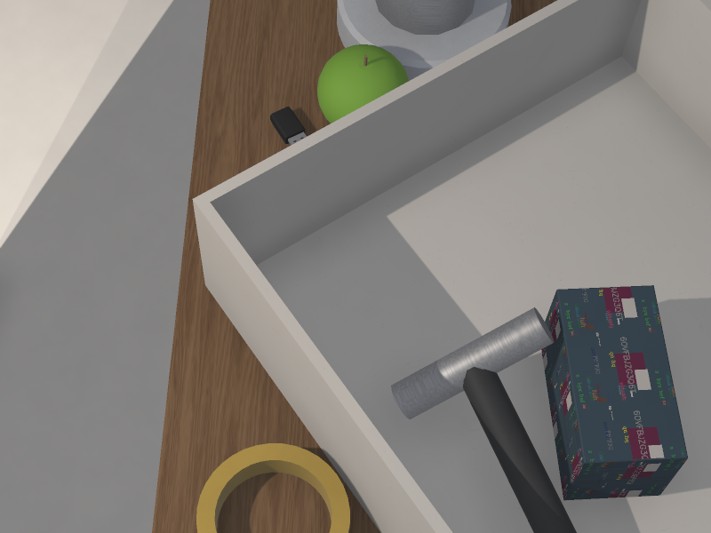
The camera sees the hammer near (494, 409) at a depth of 83.4 cm.
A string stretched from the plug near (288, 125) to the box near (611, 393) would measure 33.6 cm.
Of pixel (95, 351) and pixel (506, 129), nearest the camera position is pixel (506, 129).
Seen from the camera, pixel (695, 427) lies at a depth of 89.3 cm.
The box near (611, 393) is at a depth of 82.2 cm.
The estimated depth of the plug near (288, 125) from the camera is 99.4 cm.
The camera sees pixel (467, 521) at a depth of 85.5 cm.
